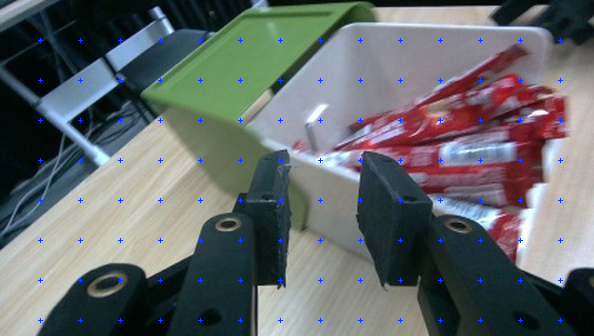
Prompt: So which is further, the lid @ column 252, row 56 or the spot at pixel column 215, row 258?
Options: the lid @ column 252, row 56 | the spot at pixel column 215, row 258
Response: the lid @ column 252, row 56

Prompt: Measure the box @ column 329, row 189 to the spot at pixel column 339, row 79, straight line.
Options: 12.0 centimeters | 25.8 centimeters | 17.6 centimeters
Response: 12.0 centimeters

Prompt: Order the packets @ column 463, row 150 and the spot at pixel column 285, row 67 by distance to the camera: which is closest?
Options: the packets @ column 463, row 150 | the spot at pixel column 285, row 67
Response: the packets @ column 463, row 150

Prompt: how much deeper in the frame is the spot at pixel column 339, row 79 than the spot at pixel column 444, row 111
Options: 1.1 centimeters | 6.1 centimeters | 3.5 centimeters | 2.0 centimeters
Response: 6.1 centimeters

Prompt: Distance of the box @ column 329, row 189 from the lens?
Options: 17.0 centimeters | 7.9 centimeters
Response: 17.0 centimeters

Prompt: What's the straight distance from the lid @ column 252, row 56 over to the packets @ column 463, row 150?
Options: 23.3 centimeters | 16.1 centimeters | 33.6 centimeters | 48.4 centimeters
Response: 16.1 centimeters

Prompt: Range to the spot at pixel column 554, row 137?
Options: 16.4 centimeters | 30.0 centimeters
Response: 16.4 centimeters

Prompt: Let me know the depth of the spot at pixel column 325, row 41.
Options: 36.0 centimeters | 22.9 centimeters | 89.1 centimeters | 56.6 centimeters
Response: 22.9 centimeters

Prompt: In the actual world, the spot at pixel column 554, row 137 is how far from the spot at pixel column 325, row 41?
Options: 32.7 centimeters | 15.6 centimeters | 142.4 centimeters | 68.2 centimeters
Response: 15.6 centimeters

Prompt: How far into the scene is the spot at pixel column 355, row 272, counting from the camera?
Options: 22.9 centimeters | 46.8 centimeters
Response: 22.9 centimeters

